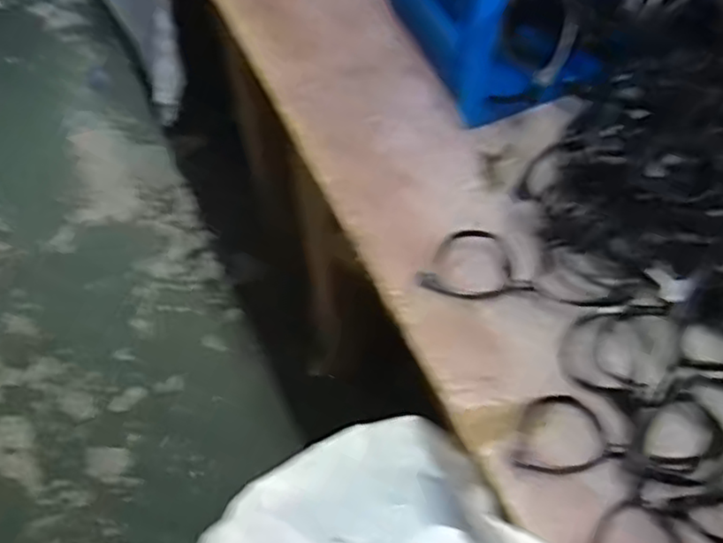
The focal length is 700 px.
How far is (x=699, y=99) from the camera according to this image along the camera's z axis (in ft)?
1.581

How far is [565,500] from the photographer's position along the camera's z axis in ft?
1.397

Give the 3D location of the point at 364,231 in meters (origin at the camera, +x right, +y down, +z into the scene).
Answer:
(0.002, -0.029, 0.508)

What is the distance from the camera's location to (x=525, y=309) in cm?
47.9

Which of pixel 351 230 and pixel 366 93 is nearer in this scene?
pixel 351 230

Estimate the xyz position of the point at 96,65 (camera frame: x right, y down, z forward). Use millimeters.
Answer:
(-606, -473, 1612)

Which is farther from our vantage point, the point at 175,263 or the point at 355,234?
the point at 175,263

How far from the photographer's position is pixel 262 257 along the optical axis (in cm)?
132.2

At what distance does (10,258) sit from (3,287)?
59mm

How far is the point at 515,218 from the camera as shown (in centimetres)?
50.9

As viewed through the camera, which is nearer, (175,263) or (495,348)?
(495,348)

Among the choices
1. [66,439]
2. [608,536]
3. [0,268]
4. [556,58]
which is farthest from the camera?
[0,268]

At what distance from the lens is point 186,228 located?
1.369m

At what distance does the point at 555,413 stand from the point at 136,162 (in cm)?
119.8

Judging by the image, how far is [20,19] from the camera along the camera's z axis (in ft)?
5.441

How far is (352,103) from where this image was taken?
0.567 metres

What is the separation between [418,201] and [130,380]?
2.846 feet

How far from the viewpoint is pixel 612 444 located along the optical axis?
43.2 cm

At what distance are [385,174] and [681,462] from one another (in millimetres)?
280

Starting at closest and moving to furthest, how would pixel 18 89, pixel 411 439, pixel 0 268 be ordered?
pixel 411 439, pixel 0 268, pixel 18 89

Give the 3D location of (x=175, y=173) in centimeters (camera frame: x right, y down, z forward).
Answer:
(-37.9, -19.9, 143.3)

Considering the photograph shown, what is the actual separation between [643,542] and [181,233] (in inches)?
43.46

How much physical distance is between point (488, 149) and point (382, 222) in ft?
0.352
